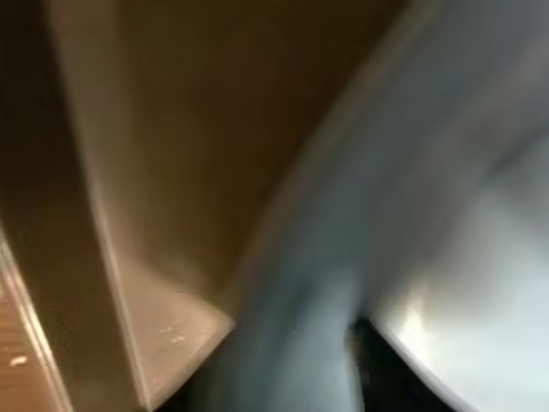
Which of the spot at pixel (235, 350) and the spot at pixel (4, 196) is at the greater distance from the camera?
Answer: spot at pixel (235, 350)
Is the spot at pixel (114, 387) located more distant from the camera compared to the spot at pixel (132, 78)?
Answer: yes
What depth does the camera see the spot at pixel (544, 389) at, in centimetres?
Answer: 12.3
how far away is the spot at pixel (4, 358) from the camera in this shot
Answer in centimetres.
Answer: 11.0
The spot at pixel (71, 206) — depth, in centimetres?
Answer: 8.4
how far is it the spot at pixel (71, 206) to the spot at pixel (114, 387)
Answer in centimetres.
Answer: 5.9
